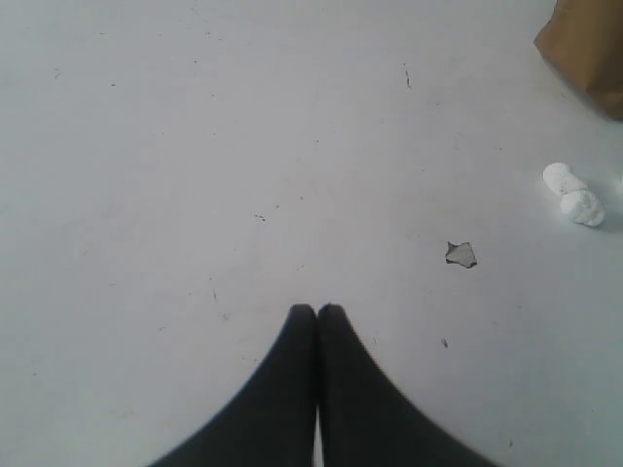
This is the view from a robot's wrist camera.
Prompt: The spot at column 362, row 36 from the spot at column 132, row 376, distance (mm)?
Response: 414 mm

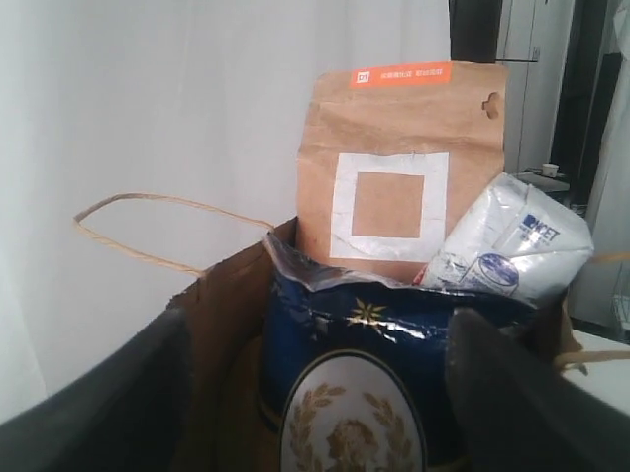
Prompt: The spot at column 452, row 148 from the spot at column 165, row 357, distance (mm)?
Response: 226 mm

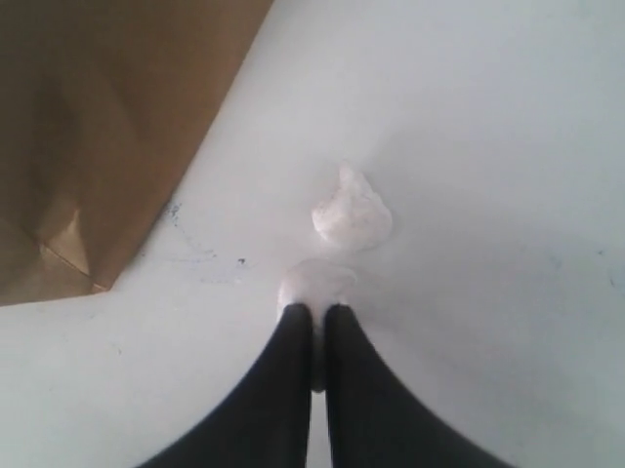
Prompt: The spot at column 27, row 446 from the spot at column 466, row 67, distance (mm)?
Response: 200 mm

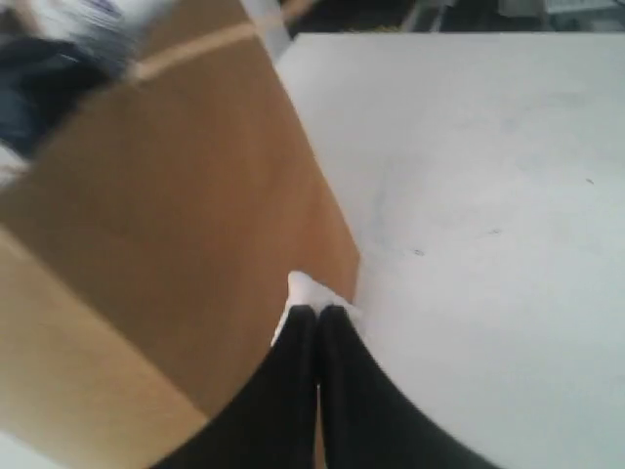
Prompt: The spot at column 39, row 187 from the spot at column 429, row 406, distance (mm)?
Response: 284 mm

